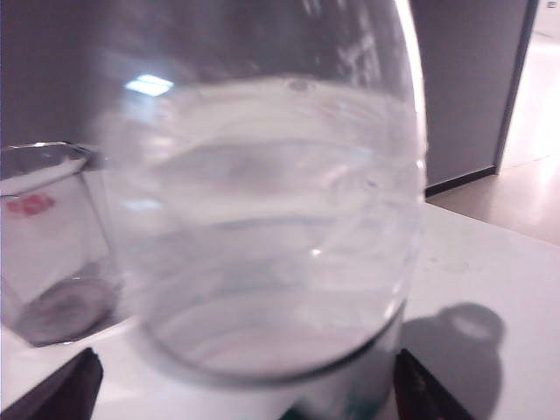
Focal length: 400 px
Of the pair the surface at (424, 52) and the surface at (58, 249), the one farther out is the surface at (424, 52).
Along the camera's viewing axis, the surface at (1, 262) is 0.209 m out.
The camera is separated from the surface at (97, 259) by 0.246 m.
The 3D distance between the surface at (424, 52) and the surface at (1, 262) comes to 1.632 m.
